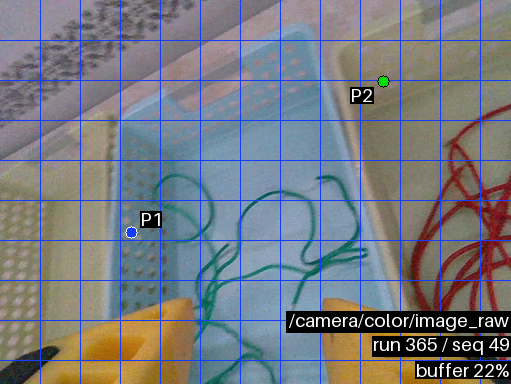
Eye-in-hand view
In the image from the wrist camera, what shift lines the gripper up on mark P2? Correction is 0.106 meters right and 0.045 meters up.
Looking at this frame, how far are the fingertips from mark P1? Around 0.226 meters to mark P1.
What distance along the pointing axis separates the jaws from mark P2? Still 0.204 meters.
